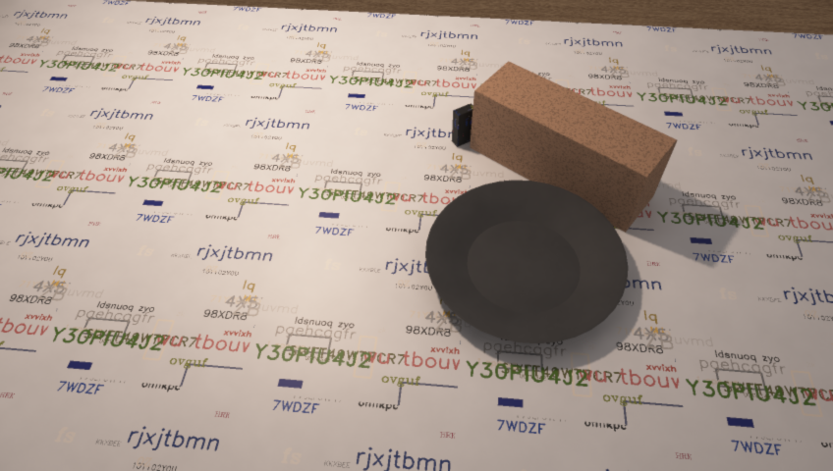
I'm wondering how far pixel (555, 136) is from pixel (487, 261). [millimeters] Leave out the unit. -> 156
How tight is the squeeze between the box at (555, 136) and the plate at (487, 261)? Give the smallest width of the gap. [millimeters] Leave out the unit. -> 5
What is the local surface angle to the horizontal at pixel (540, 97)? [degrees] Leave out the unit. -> 0
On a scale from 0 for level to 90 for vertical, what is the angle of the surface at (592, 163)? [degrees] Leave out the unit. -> 90
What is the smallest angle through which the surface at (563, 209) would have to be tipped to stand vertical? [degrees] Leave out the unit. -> 63
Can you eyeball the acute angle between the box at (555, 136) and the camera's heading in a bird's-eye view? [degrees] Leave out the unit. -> 50
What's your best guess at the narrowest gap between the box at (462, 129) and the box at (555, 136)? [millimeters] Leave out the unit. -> 4
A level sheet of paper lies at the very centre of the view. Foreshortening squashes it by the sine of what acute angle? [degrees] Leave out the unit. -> 52
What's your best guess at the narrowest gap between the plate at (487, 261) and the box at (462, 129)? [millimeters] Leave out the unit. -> 89
